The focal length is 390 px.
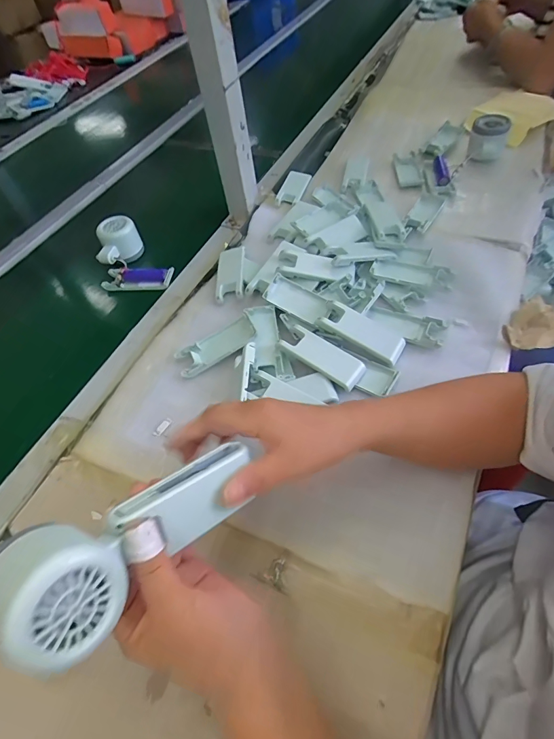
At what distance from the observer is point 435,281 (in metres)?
0.495

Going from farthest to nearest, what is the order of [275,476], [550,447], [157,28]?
[157,28]
[550,447]
[275,476]

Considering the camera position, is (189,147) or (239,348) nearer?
(239,348)

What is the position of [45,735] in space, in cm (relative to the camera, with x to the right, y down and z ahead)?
(-17.9, 28.3, 30.6)

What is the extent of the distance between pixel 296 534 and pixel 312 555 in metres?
0.023

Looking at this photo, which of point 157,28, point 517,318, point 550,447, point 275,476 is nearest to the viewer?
point 275,476

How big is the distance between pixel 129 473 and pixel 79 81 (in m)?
1.322

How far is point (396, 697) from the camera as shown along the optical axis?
29.2 centimetres

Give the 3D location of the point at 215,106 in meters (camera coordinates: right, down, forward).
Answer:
(-0.082, -0.350, 0.525)

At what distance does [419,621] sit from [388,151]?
0.801 m

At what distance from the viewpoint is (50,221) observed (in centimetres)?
73.5

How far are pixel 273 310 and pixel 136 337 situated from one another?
0.616 feet

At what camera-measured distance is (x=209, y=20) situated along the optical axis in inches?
17.66

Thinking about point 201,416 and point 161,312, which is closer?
point 201,416

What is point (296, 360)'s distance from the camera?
46.1cm

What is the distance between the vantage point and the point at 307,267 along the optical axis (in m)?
0.509

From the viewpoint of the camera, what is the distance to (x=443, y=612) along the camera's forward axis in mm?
317

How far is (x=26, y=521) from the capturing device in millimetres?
394

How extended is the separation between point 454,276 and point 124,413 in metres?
0.435

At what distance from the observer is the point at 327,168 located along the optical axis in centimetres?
73.4

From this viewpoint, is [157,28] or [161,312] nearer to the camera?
[161,312]

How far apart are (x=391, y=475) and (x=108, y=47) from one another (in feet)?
5.071

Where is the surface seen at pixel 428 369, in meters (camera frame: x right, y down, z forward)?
(0.170, 0.000, 0.443)
